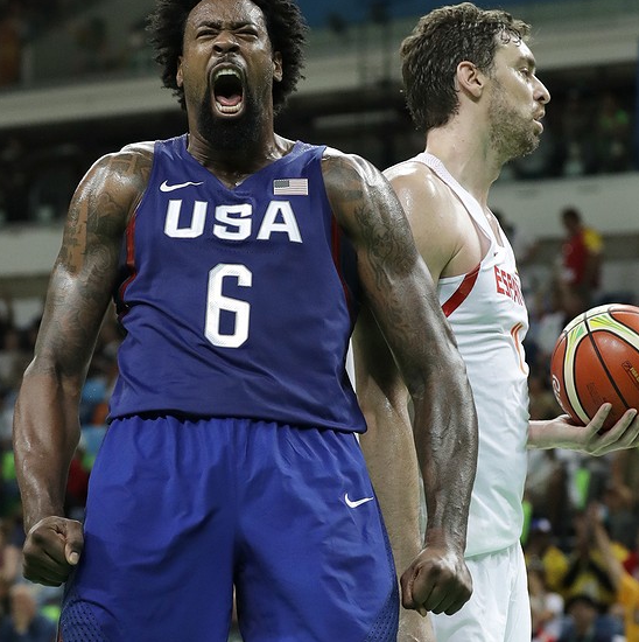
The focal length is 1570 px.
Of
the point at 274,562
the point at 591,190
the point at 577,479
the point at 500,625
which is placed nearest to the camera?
the point at 274,562

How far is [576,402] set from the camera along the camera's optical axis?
4173mm

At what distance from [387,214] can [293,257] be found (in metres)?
0.23

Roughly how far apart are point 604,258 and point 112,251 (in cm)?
1236

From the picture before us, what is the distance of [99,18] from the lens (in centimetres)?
1988

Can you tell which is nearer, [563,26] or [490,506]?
[490,506]

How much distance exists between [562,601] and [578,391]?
225 inches

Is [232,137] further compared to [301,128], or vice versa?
[301,128]

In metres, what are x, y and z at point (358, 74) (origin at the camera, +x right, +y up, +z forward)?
(0.42, 2.68, 17.09)

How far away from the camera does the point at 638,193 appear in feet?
49.2

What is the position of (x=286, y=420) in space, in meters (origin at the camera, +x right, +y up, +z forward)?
(-0.06, -0.18, 2.91)

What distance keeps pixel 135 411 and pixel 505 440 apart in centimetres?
126

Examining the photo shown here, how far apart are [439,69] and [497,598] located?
4.74 ft

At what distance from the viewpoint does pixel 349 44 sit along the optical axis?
17.2m

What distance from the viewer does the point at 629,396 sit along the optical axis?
4.10 meters

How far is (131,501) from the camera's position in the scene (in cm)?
285

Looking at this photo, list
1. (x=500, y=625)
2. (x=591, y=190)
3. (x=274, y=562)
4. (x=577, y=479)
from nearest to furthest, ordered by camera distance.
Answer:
(x=274, y=562) < (x=500, y=625) < (x=577, y=479) < (x=591, y=190)

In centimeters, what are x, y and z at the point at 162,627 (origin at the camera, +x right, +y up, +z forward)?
(-28, -54, 279)

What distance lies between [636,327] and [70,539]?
2.06 metres

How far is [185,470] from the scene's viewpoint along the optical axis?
2846 mm

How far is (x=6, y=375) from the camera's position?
616 inches

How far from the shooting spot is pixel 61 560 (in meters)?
2.78

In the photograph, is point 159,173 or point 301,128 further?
point 301,128
